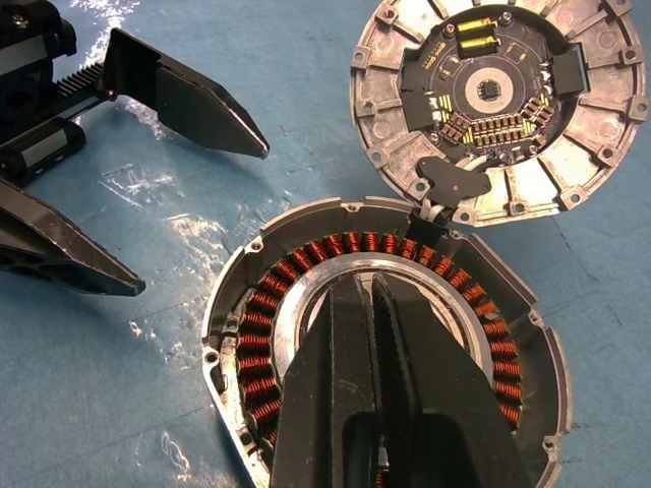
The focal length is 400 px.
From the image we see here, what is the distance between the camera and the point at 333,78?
0.717 ft

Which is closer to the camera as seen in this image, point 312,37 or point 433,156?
point 433,156

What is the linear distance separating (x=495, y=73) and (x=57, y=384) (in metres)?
0.17

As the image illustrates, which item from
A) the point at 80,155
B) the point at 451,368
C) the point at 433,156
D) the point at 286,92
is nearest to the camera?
the point at 451,368

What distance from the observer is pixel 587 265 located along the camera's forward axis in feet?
0.56

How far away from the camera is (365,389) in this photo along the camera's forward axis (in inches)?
2.49

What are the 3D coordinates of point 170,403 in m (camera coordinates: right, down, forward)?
(-0.045, 0.047, 0.120)

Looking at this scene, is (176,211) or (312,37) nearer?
(176,211)

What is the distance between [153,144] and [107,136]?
0.067 ft

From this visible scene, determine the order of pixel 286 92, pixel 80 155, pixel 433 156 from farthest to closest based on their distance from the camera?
pixel 286 92, pixel 80 155, pixel 433 156

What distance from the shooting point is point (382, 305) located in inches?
3.24

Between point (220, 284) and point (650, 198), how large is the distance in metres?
0.22

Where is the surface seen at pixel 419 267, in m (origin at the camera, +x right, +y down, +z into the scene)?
(0.032, 0.007, 0.127)

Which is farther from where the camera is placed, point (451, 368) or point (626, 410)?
point (626, 410)

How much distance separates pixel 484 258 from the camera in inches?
4.97

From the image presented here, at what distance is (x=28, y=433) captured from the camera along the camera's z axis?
111 millimetres

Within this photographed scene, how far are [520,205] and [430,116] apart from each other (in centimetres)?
4.1

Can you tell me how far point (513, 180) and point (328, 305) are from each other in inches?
3.24

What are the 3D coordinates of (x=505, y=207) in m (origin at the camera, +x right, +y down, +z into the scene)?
(0.060, -0.012, 0.130)

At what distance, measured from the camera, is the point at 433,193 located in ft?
0.42

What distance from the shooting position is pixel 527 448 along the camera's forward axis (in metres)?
0.10

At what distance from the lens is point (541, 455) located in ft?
0.32

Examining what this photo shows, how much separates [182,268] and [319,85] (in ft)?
0.41
